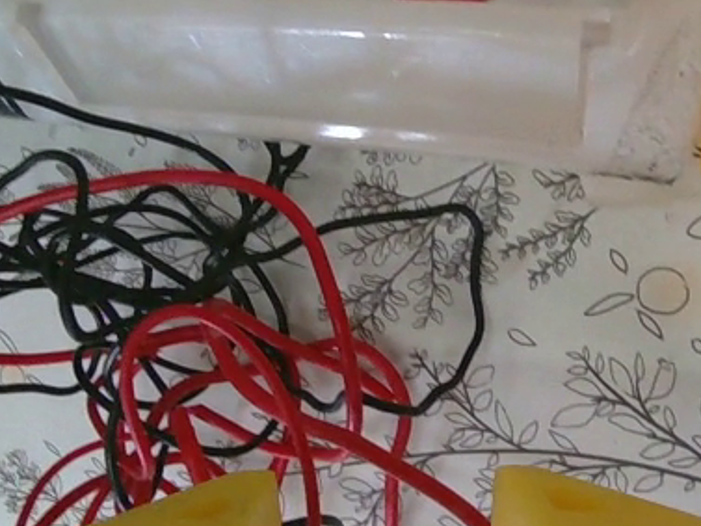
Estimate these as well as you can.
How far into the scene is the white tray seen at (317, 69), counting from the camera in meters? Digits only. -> 0.111
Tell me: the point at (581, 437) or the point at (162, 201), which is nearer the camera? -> point at (581, 437)
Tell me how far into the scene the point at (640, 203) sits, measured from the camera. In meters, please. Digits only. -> 0.132
